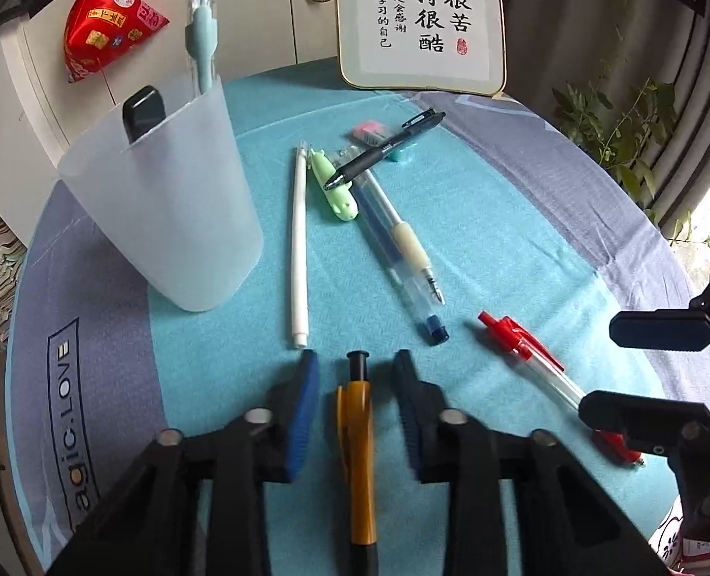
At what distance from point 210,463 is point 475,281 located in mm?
140

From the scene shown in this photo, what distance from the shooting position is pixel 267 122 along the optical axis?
232mm

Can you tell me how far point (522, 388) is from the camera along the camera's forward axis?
0.118 meters

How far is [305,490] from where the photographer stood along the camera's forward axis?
9.9 centimetres

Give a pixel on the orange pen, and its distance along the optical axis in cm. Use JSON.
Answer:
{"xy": [361, 455], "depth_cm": 10.0}

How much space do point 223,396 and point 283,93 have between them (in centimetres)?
29.7

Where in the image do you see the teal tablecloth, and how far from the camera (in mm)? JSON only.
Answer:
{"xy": [482, 238], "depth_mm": 163}

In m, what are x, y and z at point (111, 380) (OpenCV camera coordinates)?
(-0.131, 0.050, 0.117)

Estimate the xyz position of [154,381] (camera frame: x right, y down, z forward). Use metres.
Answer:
(-0.098, 0.046, 0.120)

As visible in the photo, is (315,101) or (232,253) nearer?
(232,253)

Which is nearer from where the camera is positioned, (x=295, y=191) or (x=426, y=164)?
(x=295, y=191)

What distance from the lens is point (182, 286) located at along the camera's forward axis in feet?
0.400

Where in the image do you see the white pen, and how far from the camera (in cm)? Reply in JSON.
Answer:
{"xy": [299, 243], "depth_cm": 15.5}

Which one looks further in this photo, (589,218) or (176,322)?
(589,218)

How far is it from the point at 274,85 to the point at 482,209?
27.6cm

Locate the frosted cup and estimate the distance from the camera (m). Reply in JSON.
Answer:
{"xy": [171, 199], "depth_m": 0.089}

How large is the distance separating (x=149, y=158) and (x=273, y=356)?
9.5 cm

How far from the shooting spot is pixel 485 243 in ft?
0.529

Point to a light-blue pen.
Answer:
(201, 36)

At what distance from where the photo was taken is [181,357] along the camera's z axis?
12.7cm

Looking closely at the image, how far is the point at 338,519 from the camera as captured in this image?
92 mm

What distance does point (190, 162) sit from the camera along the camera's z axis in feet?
0.288
